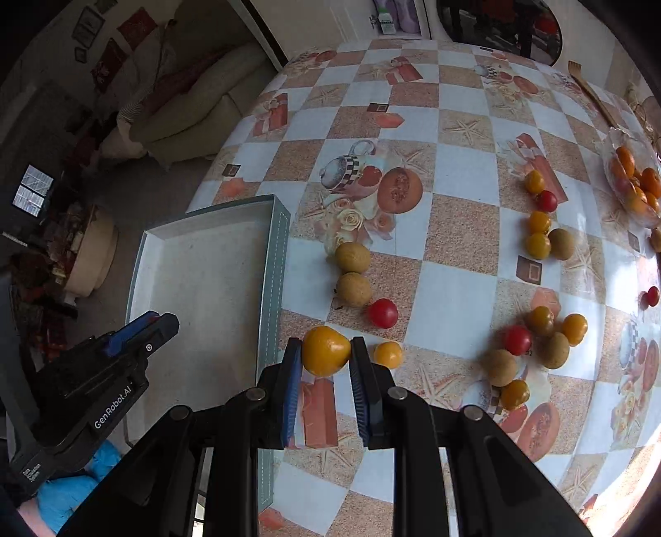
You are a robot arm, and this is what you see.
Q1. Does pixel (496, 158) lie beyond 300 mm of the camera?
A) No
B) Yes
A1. A)

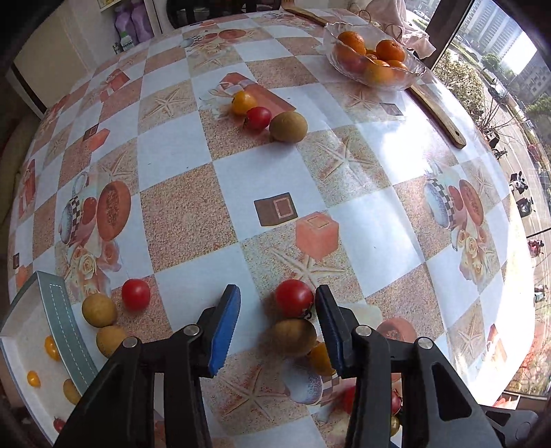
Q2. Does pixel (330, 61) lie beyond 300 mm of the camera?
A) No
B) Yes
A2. A)

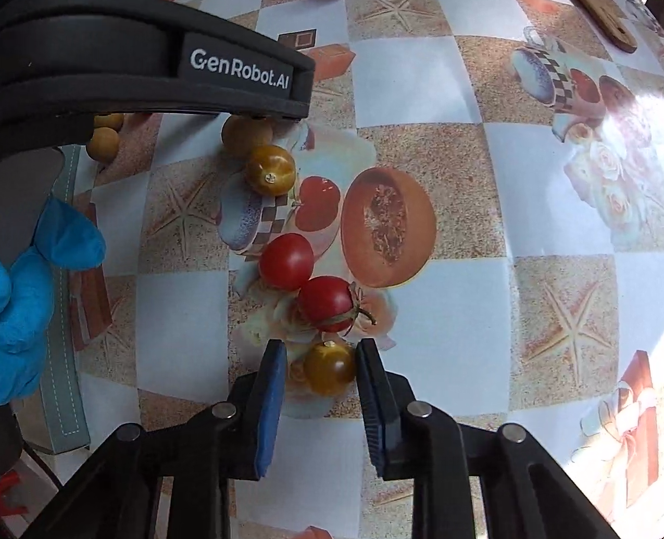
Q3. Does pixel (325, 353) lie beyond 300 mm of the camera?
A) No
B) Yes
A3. A)

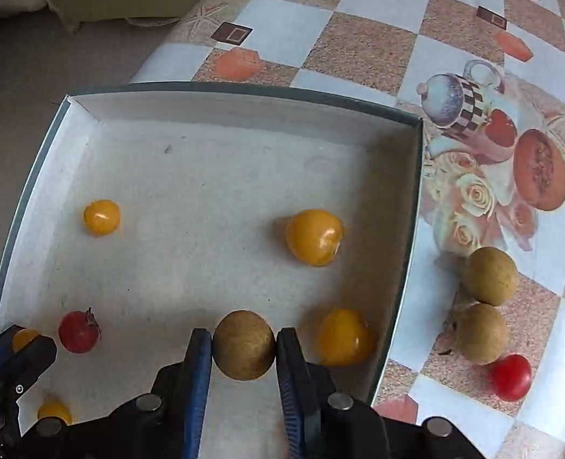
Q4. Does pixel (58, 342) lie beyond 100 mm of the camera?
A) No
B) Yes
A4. B)

